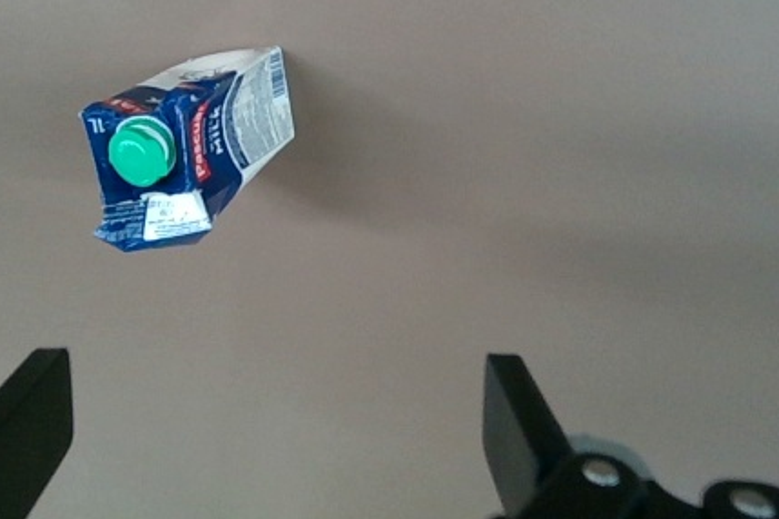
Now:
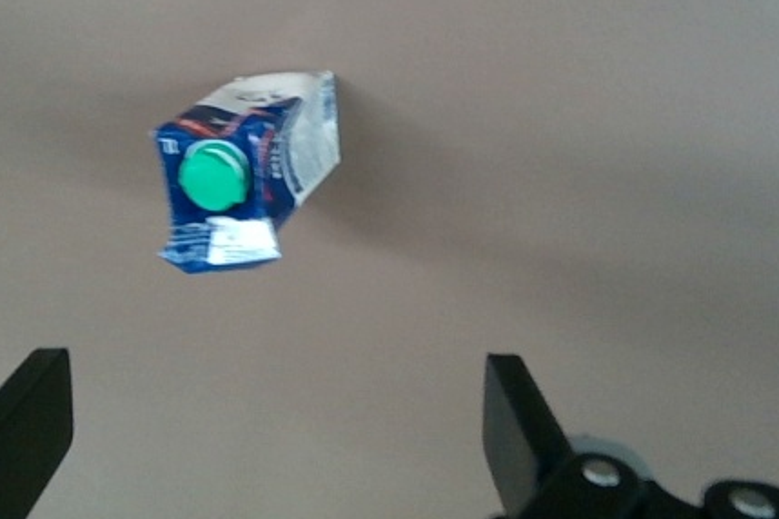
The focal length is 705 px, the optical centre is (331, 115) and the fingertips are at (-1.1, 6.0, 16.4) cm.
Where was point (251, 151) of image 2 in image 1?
[177, 124]
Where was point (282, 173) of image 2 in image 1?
[225, 148]
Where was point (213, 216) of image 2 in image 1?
[145, 193]
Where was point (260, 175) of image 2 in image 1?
[189, 148]
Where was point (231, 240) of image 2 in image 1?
[163, 215]
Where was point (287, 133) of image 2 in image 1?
[230, 108]
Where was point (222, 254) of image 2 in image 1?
[155, 230]
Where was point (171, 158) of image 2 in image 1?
[99, 137]
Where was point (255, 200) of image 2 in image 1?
[183, 173]
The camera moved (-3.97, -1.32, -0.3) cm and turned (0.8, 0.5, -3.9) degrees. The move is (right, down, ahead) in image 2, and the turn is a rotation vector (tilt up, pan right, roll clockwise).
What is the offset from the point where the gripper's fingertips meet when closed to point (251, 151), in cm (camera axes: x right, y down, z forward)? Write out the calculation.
Match in image 1: (177, 124)
Lens distortion: small
Corrected for the turn = (177, 124) rotated by (-0.8, -0.5, 3.9) degrees = (170, 123)
Disparity in x = 170 - 251 = -81 px
Pixels from centre = 170 - 331 = -161 px
Depth = (focal length · move right - pixels from centre · move ahead) / disparity = (705 · (-3.97) - (-161) · (-0.3)) / (-81) = (-2798.85 - 48.3) / (-81) = -2847.15 / (-81) = 35.1 cm
Right of the camera = (x - centre x) · depth / focal length = (251 - 331) · 35.1 / 705 = -4.0 cm
Down from the camera = (y - centre y) · depth / focal length = (151 - 115) · 35.1 / 705 = 1.8 cm
From the fingertips = (right, down, depth) - fingertips = (-4.0, 1.8, 35.1) - (-1.1, 6.0, 16.4) = (-2.9, -4.2, 18.7) cm
Between the fingers? no
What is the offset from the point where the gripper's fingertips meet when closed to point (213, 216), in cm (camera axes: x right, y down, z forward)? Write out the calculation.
Match in image 1: (145, 193)
Lens distortion: small
Corrected for the turn = (145, 193) rotated by (-0.8, -0.5, 3.9) degrees = (133, 190)
Disparity in x = 133 - 213 = -80 px
Pixels from centre = 133 - 331 = -198 px
Depth = (focal length · move right - pixels from centre · move ahead) / disparity = (705 · (-3.97) - (-198) · (-0.3)) / (-80) = (-2798.85 - 59.4) / (-80) = -2858.25 / (-80) = 35.7 cm
Right of the camera = (x - centre x) · depth / focal length = (213 - 331) · 35.7 / 705 = -6.0 cm
Down from the camera = (y - centre y) · depth / focal length = (216 - 115) · 35.7 / 705 = 5.1 cm
From the fingertips = (right, down, depth) - fingertips = (-6.0, 5.1, 35.7) - (-1.1, 6.0, 16.4) = (-4.9, -0.9, 19.3) cm
Between the fingers? no
